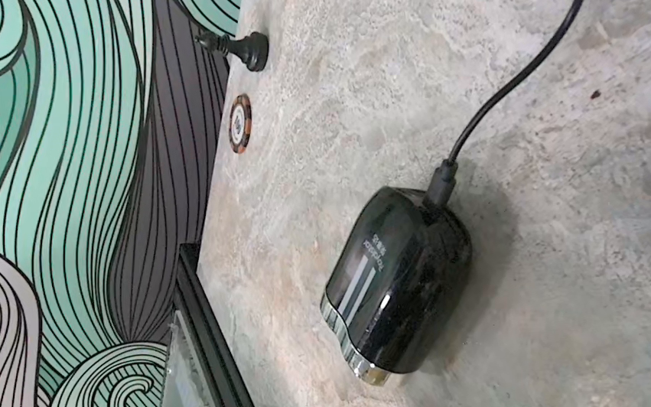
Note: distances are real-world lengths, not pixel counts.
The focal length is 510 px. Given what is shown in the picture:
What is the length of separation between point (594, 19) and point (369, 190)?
4.50 inches

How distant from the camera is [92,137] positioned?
0.448 metres

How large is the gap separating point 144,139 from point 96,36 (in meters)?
0.083

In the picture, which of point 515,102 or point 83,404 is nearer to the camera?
point 515,102

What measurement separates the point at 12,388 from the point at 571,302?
1.808 ft

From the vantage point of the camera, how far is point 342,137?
27.2 cm

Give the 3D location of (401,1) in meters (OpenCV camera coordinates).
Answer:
(0.032, -0.077, 0.237)

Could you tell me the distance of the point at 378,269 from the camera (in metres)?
0.192

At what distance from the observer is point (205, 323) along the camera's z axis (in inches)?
17.58

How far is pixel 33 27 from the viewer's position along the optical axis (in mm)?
404

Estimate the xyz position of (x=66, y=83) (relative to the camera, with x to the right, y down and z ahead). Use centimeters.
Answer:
(-20.6, -8.5, 42.5)

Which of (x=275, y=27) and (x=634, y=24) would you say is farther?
(x=275, y=27)

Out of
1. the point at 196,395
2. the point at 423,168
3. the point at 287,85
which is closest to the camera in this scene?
the point at 423,168

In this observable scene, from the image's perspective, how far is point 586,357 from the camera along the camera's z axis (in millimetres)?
147

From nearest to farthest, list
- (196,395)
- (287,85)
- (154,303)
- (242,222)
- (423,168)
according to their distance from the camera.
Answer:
(423,168), (287,85), (242,222), (196,395), (154,303)

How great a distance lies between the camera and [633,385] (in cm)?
13.5

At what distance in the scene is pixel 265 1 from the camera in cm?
36.9

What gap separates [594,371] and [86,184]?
1.412ft

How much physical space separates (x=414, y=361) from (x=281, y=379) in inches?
5.70

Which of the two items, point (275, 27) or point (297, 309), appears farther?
point (275, 27)

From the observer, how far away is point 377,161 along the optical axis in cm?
24.4

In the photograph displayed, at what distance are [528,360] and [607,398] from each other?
2.6cm

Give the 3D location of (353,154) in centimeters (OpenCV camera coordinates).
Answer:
(1.4, -2.1, 26.3)
